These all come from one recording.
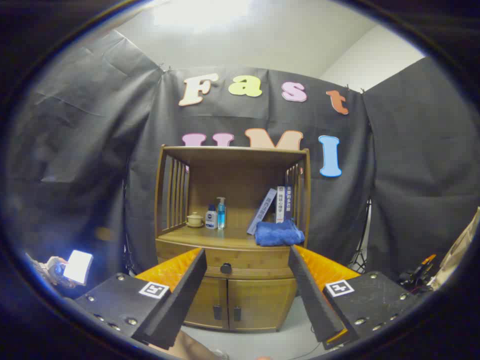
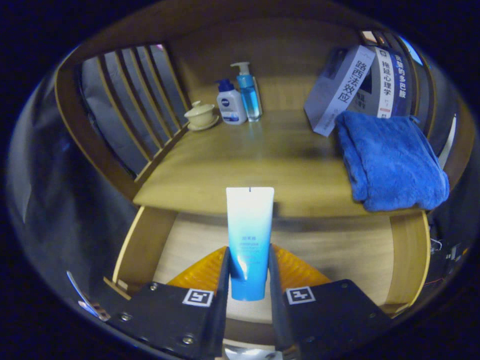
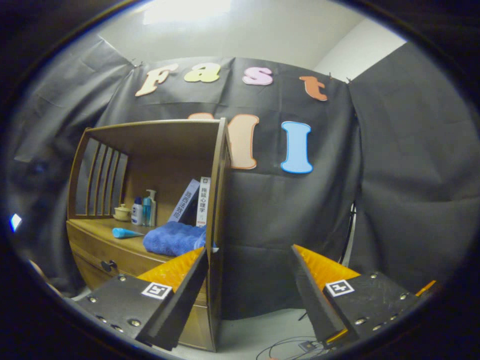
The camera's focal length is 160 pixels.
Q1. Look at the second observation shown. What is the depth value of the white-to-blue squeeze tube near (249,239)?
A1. Roughly 12.0 centimetres.

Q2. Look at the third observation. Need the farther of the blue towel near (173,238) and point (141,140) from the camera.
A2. Point (141,140).

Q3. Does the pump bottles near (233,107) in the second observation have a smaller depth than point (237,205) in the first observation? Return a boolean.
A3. True

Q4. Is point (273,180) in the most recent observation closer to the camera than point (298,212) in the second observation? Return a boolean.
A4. False

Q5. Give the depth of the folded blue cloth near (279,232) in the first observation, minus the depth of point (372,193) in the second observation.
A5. 40.2 centimetres.

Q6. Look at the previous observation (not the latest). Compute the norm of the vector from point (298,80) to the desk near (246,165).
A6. Roughly 31.5 centimetres.

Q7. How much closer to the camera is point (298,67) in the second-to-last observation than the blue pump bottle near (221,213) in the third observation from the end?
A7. 52.8 centimetres.

